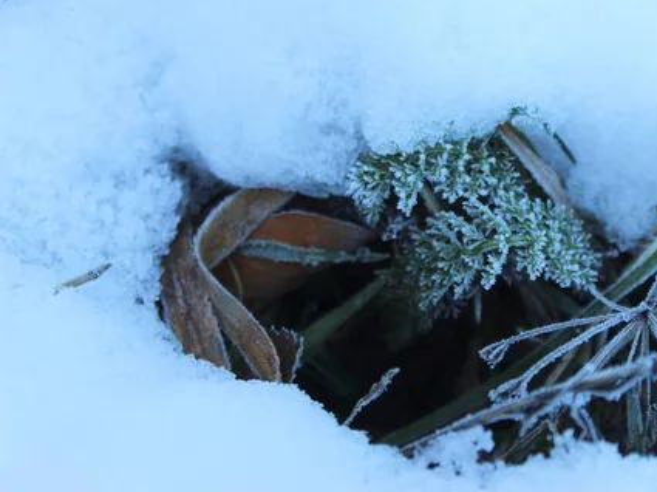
In camera coordinates, the small twig at (84, 277) has a depth of 0.301 metres.
The distance separating the hole in the snow at (449, 302) and the frost-covered leaf at (292, 252) is roughly 0.044 metres.
The range from the camera to the frost-covered leaf at (292, 252) is 0.340 metres.
By my estimate, the hole in the snow at (449, 302) is 0.338 metres from the camera.
